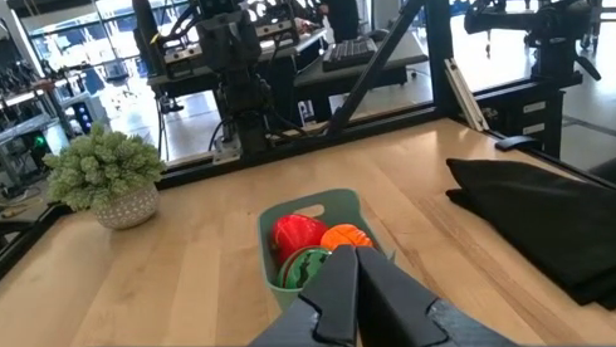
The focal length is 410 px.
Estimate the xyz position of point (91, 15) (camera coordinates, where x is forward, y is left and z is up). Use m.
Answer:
(4.278, 2.201, 1.600)

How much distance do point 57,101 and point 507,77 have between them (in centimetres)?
441.7

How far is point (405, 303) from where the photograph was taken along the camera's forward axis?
0.07 metres

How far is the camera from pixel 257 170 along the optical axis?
2.334 feet

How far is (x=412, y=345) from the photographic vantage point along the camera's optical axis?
0.06 m

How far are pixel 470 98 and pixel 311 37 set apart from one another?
2.617ft

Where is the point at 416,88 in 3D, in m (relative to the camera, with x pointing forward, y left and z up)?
(0.995, -0.266, 0.206)

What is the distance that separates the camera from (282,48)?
1097 mm

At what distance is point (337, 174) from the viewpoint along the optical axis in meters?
0.62

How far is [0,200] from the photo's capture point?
11.425 feet

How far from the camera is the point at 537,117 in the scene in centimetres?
79.1

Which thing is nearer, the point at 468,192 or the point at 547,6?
the point at 468,192

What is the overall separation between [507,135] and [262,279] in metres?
0.61

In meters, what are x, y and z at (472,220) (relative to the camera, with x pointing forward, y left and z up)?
(0.424, -0.175, -0.050)

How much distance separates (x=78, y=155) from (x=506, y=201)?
52.5 centimetres

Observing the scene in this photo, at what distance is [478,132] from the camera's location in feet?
2.16

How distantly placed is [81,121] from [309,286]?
15.848 feet

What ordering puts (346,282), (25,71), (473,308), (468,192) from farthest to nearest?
(25,71) → (468,192) → (473,308) → (346,282)

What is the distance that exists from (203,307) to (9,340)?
20.4 cm

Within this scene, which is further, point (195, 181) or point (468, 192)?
point (195, 181)

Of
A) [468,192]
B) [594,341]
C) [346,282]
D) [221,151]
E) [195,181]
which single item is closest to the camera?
[346,282]

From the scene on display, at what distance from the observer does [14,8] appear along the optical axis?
13.847 ft
